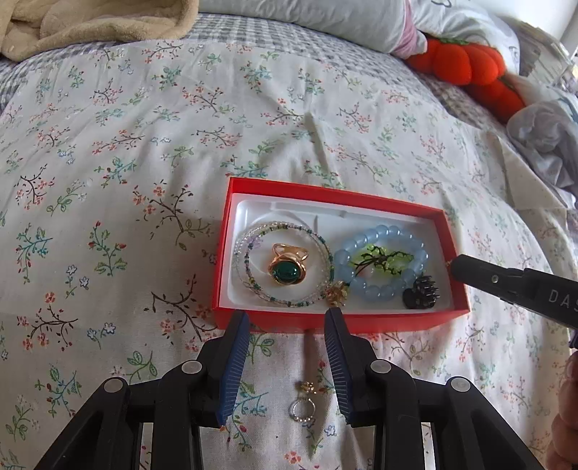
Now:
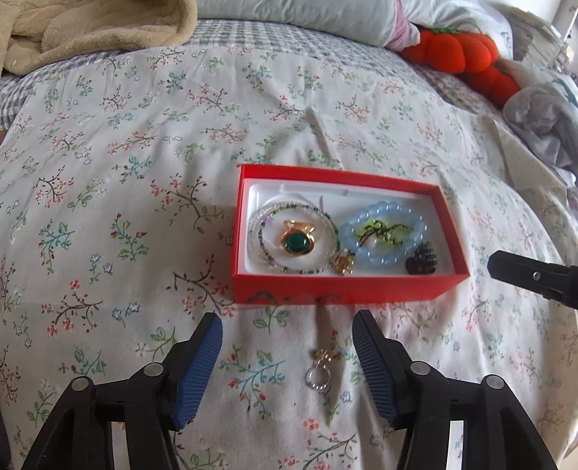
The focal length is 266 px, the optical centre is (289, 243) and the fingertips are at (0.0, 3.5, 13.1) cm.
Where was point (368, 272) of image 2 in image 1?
[363, 306]
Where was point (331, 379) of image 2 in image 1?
[316, 413]
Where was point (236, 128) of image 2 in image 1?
[229, 131]
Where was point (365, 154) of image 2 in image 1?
[364, 167]
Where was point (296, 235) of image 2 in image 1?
[286, 264]
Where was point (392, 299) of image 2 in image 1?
[385, 330]
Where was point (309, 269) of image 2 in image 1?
[298, 300]
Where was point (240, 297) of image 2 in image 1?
[222, 324]
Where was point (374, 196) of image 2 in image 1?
[374, 219]
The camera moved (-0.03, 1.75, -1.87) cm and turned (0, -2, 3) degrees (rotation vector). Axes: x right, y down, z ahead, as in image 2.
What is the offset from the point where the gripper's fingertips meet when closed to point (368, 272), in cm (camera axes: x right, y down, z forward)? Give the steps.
Same point in image 1: (363, 306)
Lens distortion: small
Corrected for the turn = (363, 306) rotated by (0, 2, -3) degrees = (376, 302)
Parallax in y = 302 − 272 = 30 px
Pixels from centre = 302 − 243 = 59 px
Depth = (focal length × move down − pixels from centre × move ahead) / parallax = (266 × 1.75 − 59 × (-1.87)) / 30 = (465.5 − (-110.33)) / 30 = 575.83 / 30 = 19.2 cm
Right of the camera ≈ 5.9 cm
Down from the camera ≈ 2.2 cm
From the fingertips = (right, down, depth) − fingertips = (5.9, 2.2, 19.2) − (0.0, 3.5, 13.1) = (5.9, -1.3, 6.1) cm
Would the fingertips close on that exact spot? no
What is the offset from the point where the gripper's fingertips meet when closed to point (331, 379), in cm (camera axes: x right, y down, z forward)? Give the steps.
Same point in image 1: (316, 413)
Lens distortion: too large to triangulate
Depth ≈ 18.1 cm
Right of the camera ≈ 3.2 cm
Down from the camera ≈ 10.4 cm
From the fingertips = (right, down, depth) − fingertips = (3.2, 10.4, 18.1) − (0.0, 3.5, 13.1) = (3.2, 6.9, 5.0) cm
Would the fingertips close on that exact spot? no
